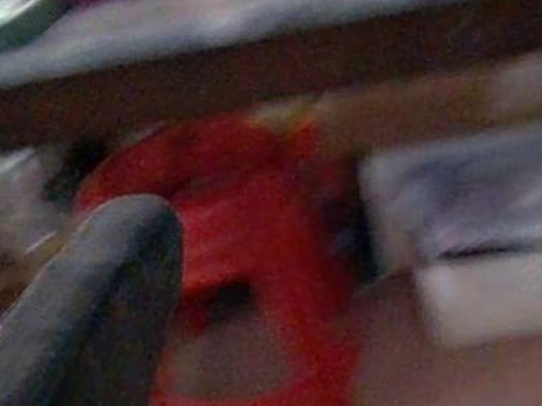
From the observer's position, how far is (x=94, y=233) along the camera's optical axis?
8.7cm

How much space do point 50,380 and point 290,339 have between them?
31.72 inches

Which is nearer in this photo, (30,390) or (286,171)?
(30,390)

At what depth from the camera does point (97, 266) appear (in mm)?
78

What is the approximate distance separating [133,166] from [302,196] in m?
0.259

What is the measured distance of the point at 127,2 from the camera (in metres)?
0.600

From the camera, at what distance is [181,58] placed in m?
0.493

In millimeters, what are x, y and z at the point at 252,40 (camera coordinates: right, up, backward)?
(-14, 131, -479)

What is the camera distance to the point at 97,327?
0.070 metres

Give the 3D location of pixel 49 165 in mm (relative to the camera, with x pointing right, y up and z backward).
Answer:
(-376, 64, -1052)

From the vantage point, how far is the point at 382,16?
458 millimetres

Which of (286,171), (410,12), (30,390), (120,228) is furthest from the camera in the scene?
(286,171)

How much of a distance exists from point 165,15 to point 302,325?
0.476 m

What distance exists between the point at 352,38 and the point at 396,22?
0.122 ft

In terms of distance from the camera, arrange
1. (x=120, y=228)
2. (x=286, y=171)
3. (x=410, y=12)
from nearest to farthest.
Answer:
1. (x=120, y=228)
2. (x=410, y=12)
3. (x=286, y=171)

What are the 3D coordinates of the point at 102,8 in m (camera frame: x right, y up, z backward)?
(-0.164, 0.192, -0.597)

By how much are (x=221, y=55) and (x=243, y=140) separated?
40.5 centimetres

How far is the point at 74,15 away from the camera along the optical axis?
0.593 m

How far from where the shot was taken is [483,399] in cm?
92.1

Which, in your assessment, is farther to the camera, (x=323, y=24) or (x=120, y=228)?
(x=323, y=24)

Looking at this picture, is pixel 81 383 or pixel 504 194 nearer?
pixel 81 383

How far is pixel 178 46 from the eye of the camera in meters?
0.490

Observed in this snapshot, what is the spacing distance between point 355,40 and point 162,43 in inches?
6.21
